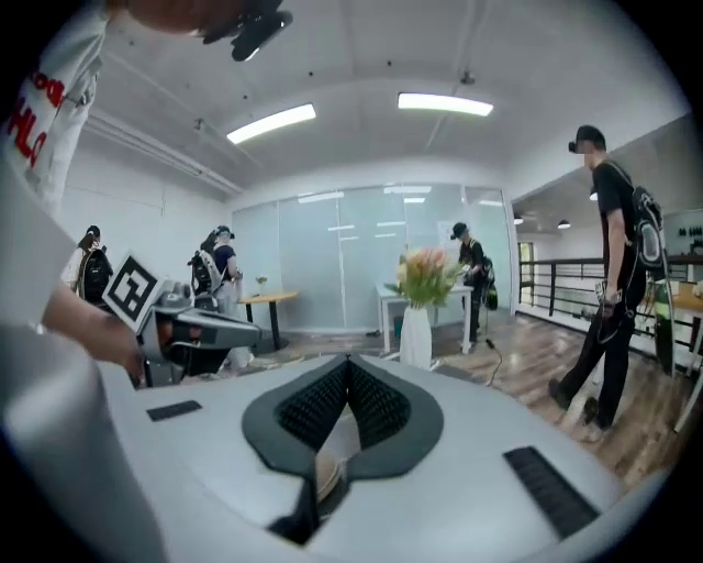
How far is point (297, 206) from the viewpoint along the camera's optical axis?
105.15 inches

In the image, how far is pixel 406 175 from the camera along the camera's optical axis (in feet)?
8.047

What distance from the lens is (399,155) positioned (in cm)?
244.1

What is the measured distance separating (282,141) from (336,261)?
254.8 centimetres

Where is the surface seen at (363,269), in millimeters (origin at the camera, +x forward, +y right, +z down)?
(2617, 165, -101)

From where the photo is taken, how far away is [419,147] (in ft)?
7.820

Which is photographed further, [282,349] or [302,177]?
[302,177]

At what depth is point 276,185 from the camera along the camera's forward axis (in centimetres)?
269.8

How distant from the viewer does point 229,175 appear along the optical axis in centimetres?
265.7

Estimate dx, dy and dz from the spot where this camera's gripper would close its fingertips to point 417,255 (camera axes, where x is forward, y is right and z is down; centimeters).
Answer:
(20.8, 13.7, -9.4)

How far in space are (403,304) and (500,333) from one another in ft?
4.910

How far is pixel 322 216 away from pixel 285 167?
129.4 cm

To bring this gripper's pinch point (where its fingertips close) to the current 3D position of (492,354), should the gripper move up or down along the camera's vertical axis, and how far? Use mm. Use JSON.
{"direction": "down", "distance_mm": 810}

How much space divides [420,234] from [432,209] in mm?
483

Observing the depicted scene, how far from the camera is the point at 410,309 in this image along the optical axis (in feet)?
1.156

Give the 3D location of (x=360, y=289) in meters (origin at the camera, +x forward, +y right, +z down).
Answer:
(2.636, 0.132, 0.216)

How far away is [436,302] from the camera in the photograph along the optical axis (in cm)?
32.8

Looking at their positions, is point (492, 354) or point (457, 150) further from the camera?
point (457, 150)

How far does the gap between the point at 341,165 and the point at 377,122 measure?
1026mm

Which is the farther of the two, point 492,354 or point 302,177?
point 302,177

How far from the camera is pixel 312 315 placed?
2.717 m

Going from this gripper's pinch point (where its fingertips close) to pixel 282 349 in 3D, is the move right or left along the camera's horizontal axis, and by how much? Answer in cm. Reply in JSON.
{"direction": "left", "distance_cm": 96.3}

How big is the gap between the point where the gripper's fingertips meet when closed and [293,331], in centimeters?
298.4

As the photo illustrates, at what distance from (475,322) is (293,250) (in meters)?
2.884

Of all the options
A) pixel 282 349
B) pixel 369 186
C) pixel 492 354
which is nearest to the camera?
pixel 492 354

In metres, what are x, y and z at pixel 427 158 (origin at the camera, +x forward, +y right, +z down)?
(2.385, 1.310, -2.045)

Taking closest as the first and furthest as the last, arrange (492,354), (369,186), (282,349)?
(492,354)
(282,349)
(369,186)
